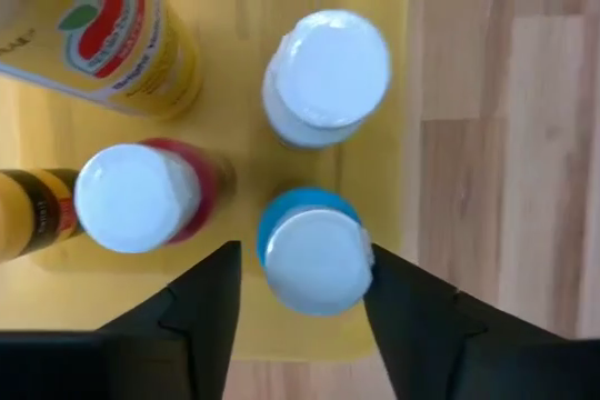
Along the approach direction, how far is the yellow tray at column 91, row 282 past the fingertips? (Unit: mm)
70 millimeters.
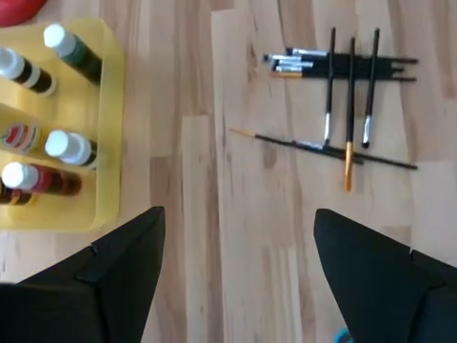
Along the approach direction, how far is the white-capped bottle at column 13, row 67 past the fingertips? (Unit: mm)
289 millimeters.
